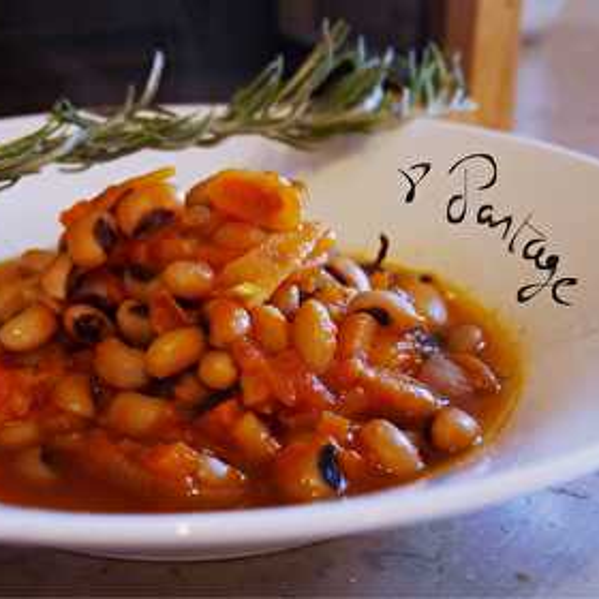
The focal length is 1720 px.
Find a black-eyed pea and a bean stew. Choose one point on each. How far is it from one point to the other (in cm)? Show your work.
Black-eyed pea: pixel (315, 334), depth ≈ 33.7 cm
Bean stew: pixel (182, 362), depth ≈ 33.7 cm
Gap in the image plane ≈ 2.7 cm
Depth gap = 33.7 - 33.7 = 0.0 cm
Distance = √(gap in the image plane² + depth gap²) = √(2.7² + 0.0²) = 2.7 cm
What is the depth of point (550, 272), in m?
0.38
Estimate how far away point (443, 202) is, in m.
0.41
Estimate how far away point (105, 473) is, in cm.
33.0
